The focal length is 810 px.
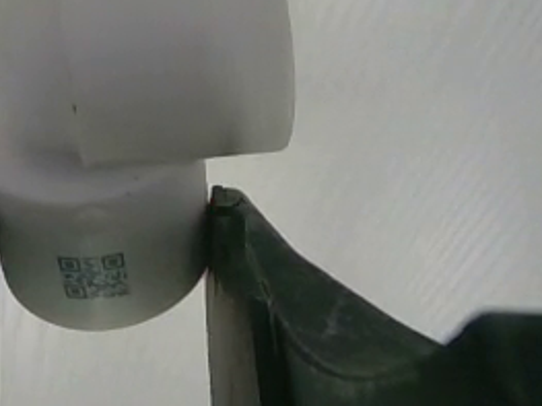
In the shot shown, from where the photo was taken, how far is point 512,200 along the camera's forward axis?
7.89 inches

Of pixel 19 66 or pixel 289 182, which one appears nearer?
pixel 19 66

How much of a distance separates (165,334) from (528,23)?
0.382 ft

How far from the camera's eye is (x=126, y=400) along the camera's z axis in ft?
0.780

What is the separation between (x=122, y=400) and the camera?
0.779ft

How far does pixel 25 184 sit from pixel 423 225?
0.376ft

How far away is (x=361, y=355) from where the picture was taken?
77 mm

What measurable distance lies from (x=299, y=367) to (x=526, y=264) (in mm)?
160

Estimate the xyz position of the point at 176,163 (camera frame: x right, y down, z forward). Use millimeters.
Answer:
(-14, -6, 116)

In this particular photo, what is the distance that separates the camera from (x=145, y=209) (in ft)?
0.376

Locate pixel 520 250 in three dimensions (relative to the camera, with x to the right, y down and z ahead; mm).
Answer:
(60, 11, 215)

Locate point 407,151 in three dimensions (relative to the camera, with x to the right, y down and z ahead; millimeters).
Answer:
(28, -11, 181)

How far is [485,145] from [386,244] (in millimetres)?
35

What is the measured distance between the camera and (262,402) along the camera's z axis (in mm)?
88

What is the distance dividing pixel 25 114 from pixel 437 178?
0.107 metres

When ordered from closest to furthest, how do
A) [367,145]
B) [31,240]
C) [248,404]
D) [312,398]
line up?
[312,398]
[248,404]
[31,240]
[367,145]

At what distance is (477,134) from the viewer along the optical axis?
181 mm

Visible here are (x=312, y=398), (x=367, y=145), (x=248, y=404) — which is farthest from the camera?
(x=367, y=145)

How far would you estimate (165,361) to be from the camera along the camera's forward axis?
8.91 inches

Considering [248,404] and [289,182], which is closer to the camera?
[248,404]

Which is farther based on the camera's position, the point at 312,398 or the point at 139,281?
the point at 139,281

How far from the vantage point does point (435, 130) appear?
7.00 inches
